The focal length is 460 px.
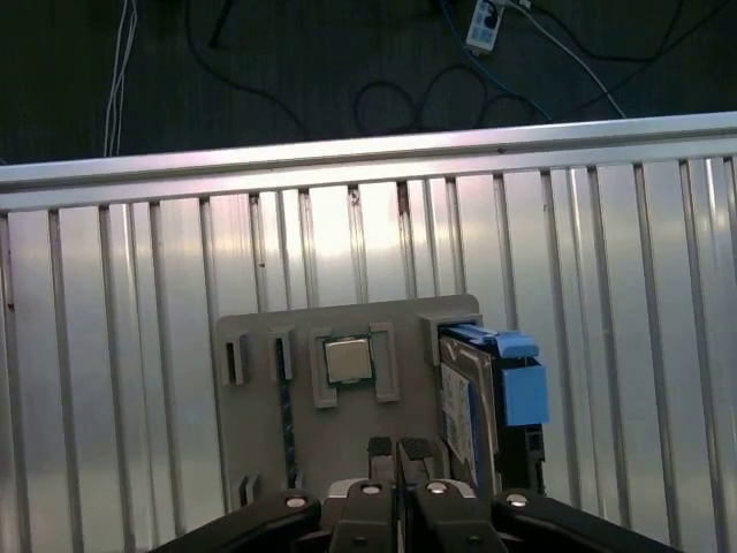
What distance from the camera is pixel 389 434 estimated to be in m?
0.357

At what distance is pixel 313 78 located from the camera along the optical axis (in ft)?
4.016

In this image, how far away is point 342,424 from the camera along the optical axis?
1.164ft

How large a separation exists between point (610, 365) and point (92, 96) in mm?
1375

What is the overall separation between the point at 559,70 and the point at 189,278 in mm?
1258

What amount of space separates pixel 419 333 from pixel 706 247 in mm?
254

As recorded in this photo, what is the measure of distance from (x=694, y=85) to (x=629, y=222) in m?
1.243

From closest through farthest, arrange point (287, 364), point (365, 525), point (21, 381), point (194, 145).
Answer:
point (365, 525) < point (287, 364) < point (21, 381) < point (194, 145)

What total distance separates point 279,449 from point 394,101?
42.65 inches

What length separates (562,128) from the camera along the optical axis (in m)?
0.377

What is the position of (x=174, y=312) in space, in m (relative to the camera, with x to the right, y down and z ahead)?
(-0.153, 0.023, 0.362)

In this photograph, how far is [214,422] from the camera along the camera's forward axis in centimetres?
36.0

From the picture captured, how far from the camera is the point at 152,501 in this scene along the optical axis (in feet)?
1.175

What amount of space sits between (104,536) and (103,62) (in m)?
1.269

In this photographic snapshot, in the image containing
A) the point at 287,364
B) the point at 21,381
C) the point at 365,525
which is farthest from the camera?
the point at 21,381

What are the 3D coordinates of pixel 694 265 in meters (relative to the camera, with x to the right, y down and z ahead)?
(0.277, -0.015, 0.381)

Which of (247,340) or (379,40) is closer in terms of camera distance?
(247,340)

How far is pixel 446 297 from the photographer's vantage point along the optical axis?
0.363m

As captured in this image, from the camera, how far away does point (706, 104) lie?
126.9 centimetres

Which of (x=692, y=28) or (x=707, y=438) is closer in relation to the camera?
(x=707, y=438)

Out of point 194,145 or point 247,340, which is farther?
point 194,145

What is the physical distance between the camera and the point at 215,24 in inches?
48.04

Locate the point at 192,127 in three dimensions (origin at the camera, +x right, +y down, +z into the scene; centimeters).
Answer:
(-46.4, -41.6, 121.2)
